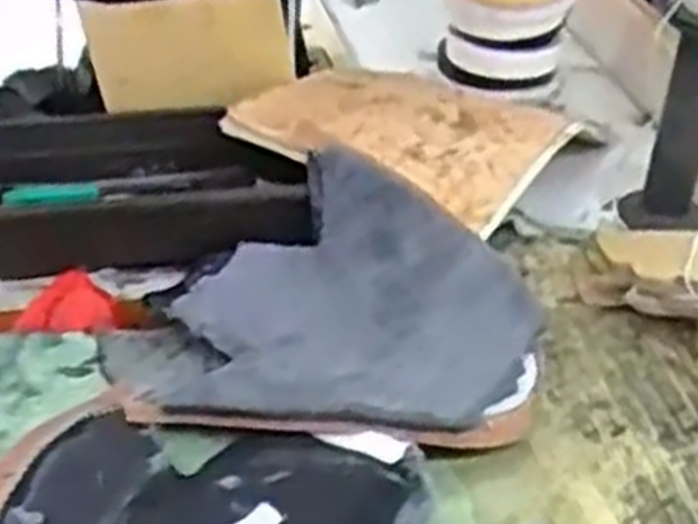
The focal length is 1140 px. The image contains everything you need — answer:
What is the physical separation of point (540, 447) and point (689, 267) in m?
0.15

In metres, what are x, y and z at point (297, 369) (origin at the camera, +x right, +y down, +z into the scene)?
(-0.027, 0.057, 0.594)

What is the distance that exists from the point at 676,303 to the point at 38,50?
29.84 inches

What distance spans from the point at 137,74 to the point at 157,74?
14 mm

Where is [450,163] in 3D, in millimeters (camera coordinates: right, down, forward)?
(63, -61, 715)

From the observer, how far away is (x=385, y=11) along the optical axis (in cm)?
108.4

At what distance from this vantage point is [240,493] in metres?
0.53

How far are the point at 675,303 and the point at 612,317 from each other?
5.0cm

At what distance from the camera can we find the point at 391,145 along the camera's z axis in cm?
73.6

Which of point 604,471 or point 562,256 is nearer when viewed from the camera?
point 604,471

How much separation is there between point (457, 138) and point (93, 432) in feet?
1.05

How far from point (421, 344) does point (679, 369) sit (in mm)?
157

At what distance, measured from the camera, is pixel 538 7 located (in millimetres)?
870

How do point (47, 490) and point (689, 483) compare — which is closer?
point (47, 490)

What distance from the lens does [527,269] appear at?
73.7 cm

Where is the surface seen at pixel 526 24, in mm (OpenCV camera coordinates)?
(135, -181, 883)

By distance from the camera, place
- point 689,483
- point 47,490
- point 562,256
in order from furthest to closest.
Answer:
point 562,256 > point 689,483 > point 47,490

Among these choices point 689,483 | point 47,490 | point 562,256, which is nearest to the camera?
point 47,490

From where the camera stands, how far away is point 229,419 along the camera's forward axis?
1.855 feet

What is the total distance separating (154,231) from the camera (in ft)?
2.33

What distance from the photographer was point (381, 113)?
0.76m

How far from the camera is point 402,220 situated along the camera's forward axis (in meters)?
0.68
